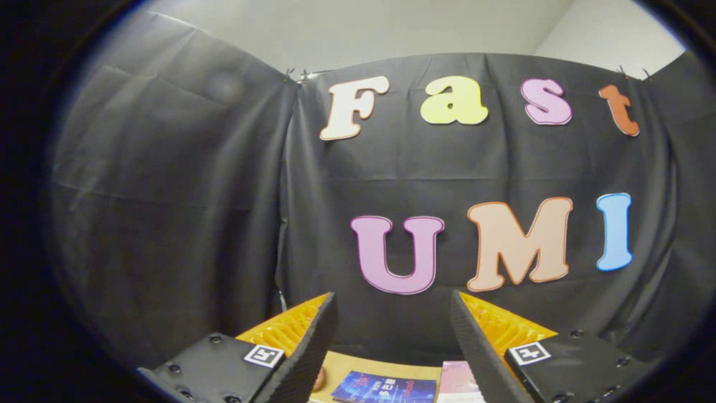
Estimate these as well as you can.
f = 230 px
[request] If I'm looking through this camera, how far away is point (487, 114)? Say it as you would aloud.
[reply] sixty-six centimetres
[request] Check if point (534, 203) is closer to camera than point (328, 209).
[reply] yes
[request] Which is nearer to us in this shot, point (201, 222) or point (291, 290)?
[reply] point (201, 222)
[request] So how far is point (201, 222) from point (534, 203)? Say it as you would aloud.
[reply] one hundred five centimetres
